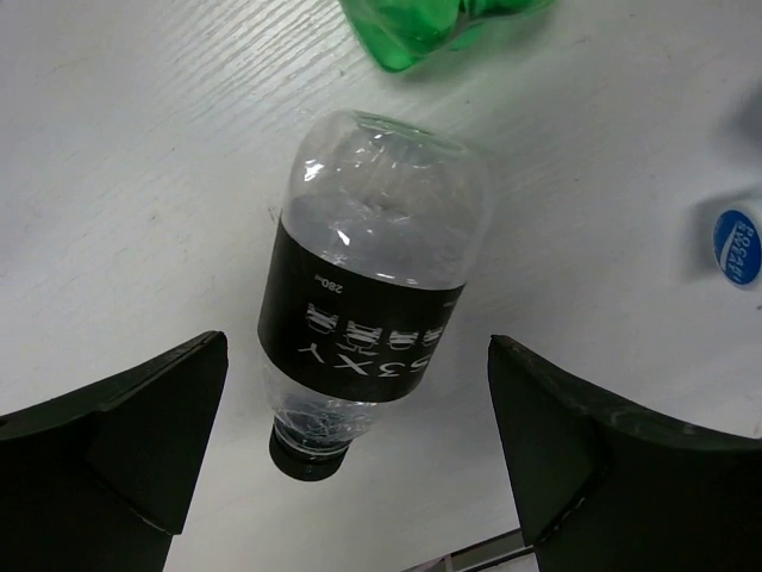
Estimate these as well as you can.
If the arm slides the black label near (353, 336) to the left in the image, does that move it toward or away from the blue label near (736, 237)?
away from
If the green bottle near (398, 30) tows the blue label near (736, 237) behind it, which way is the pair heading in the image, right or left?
left
